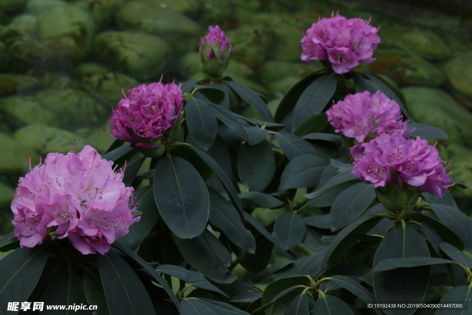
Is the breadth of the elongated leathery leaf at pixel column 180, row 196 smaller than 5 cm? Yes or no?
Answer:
No
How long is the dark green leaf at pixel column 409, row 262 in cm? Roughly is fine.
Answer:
10 cm
